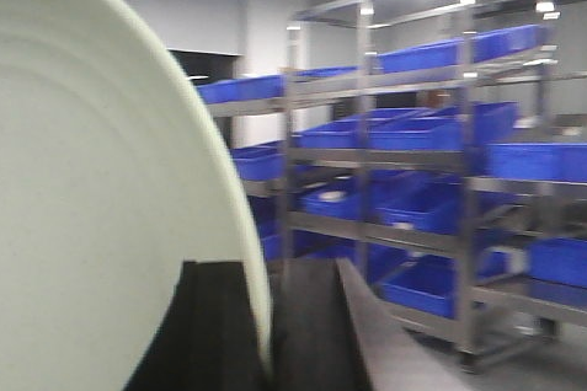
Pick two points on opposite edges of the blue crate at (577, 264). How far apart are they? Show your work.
Physical size ≈ 17.1 cm
Edge pixels: (574, 285), (581, 240)
Apparent size = √((581 − 574)² + (285 − 240)²) = 46 px
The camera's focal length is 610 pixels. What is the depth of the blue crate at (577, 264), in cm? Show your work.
Depth = focal length × physical size / apparent size = 610 × 17.1 / 46 = 226.8 cm
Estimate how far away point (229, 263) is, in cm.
11.0
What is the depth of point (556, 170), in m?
2.115
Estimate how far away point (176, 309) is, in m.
0.098
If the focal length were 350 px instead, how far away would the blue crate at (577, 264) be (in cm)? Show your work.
Depth = focal length × physical size / apparent size = 350 × 17.1 / 46 = 130.1 cm
